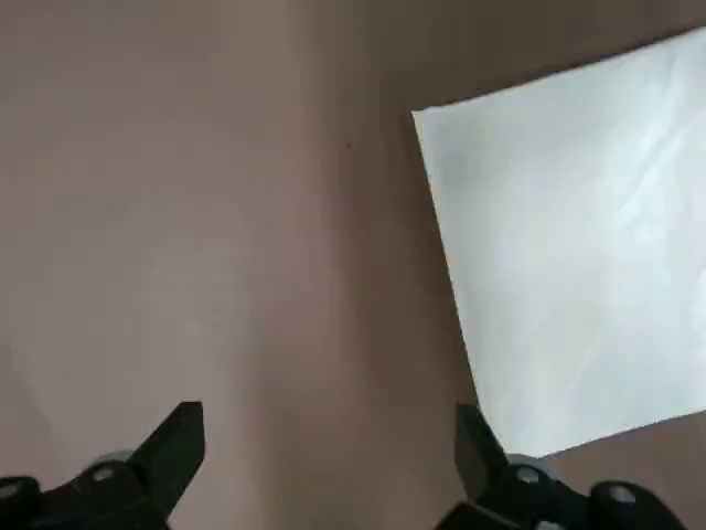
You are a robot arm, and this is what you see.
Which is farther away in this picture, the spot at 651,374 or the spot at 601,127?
the spot at 651,374
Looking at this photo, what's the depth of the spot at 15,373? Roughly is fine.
49 centimetres
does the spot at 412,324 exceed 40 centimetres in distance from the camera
yes
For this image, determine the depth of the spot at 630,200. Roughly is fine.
50 centimetres
